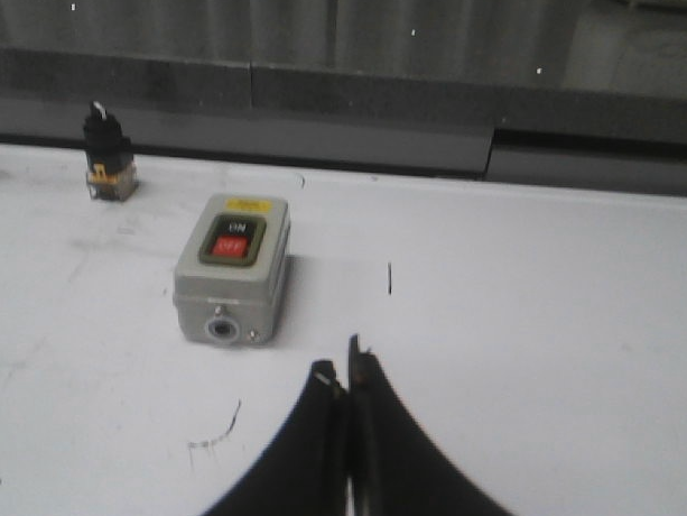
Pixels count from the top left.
What distance is pixel 111,455 from the camera at, in metres? 0.270m.
What distance is pixel 121,169 from the camera at, in metres? 0.455m.
What distance is pixel 263,407 from the camera at, in metres? 0.300m.
What distance is pixel 667,127 from the camera at, in metres? 0.484m.
What distance is pixel 242,141 from the camera at, in metres? 0.534m.
What distance is pixel 525,215 from the camera at, in metres? 0.490m.
